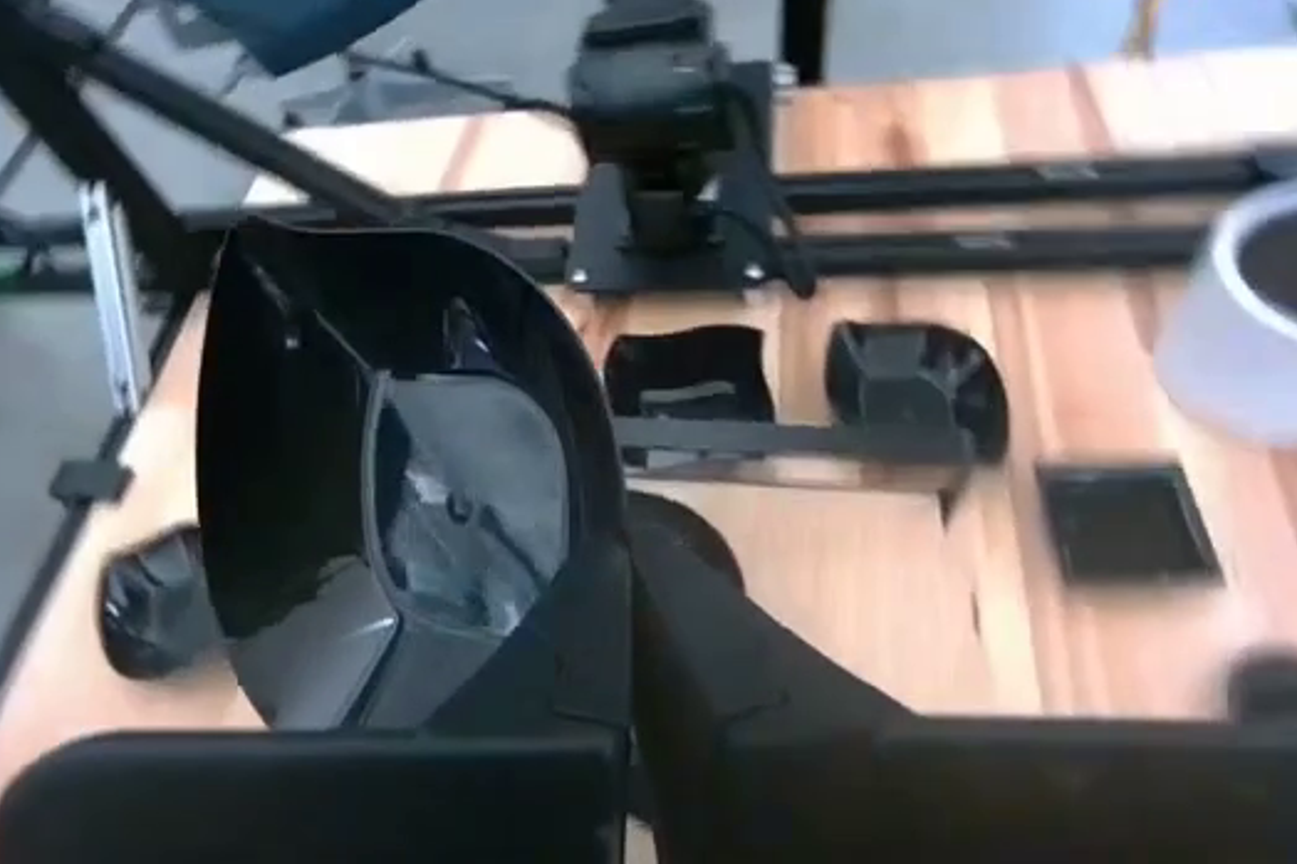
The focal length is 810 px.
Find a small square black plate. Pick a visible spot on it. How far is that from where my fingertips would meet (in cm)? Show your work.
Where the fingertips would meet: at (626, 563), depth: about 10.9 cm
Small square black plate: at (1129, 538), depth: about 36.2 cm
Ahead = object depth - fingertip depth = 36.2 - 10.9 = 25.3 cm
Right of the fingertips: about 25.4 cm
Down from the fingertips: about 3.3 cm
Straight-line distance = sqrt(ahead^2 + right^2 + down^2) = sqrt(25.3^2 + 25.4^2 + 3.3^2) = 36.0 cm
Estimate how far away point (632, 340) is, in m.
0.46
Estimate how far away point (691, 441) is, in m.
0.25
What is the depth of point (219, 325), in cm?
13.8
